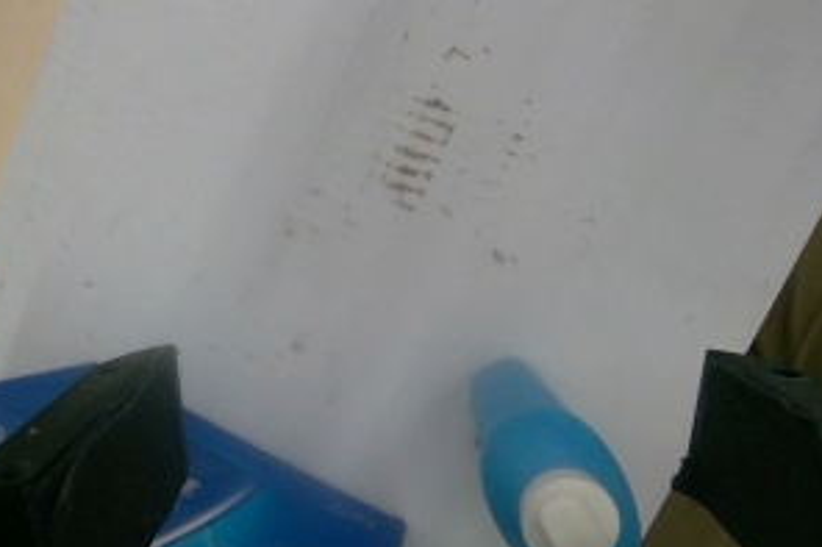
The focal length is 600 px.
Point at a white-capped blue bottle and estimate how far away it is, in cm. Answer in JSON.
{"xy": [556, 490], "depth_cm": 20.4}
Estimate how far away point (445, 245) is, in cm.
38.8
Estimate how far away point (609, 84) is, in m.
0.367
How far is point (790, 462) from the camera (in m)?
0.076
